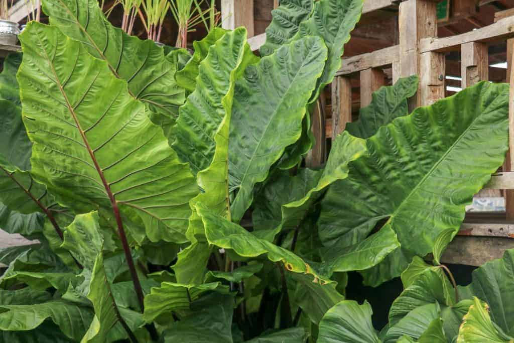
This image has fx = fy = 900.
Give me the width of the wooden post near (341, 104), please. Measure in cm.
7.8cm
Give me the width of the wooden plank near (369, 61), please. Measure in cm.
5.9cm
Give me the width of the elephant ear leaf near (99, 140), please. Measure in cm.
40.7cm
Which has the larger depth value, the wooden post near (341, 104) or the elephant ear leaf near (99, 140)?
The wooden post
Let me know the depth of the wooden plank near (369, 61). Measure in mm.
3569mm
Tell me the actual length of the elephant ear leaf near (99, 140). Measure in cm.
83.7cm
